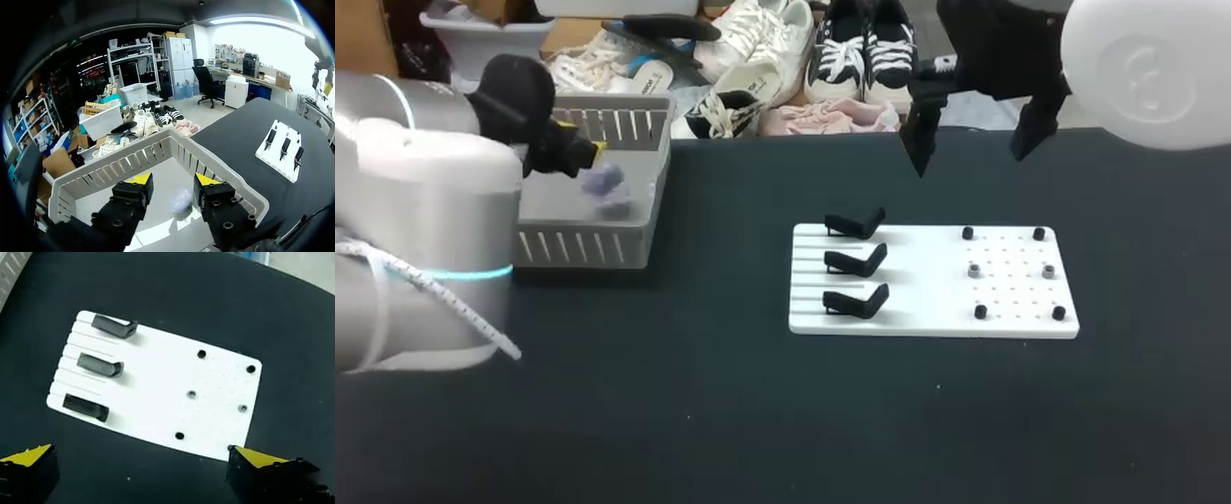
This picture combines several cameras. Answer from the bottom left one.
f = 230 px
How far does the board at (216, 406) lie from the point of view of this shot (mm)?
321 millimeters.
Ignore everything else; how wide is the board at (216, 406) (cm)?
16.0 centimeters.
